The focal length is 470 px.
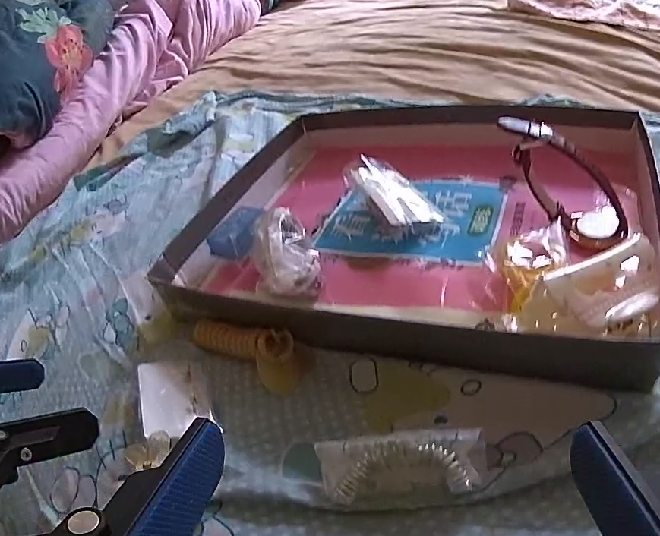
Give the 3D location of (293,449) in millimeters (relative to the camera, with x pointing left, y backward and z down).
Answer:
(19, -211, 86)

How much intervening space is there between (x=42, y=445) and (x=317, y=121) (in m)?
0.355

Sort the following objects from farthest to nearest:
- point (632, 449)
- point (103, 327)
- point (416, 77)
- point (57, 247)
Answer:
point (416, 77) > point (57, 247) > point (103, 327) > point (632, 449)

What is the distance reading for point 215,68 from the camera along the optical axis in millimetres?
913

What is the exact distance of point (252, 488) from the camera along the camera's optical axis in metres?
0.192

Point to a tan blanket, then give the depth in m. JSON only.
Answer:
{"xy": [478, 29], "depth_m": 0.633}

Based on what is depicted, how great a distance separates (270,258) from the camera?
28.0cm

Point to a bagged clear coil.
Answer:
(402, 466)

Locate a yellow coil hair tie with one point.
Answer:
[242, 342]

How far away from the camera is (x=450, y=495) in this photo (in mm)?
165

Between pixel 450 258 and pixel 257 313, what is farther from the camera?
pixel 450 258

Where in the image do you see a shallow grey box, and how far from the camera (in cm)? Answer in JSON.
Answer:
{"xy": [402, 341], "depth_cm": 21.1}

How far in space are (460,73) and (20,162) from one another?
24.91 inches

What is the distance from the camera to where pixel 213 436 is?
0.112 metres

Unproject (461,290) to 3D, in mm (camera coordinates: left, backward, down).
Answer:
(-72, -250, 12)

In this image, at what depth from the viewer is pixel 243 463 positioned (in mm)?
209

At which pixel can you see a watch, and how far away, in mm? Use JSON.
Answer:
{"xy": [592, 223], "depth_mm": 245}

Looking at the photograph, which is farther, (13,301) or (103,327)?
(13,301)

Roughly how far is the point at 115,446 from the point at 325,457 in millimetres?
134

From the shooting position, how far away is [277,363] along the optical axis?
242mm

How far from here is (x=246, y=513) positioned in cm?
18.9

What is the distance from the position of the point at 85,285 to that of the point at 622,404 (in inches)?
16.80
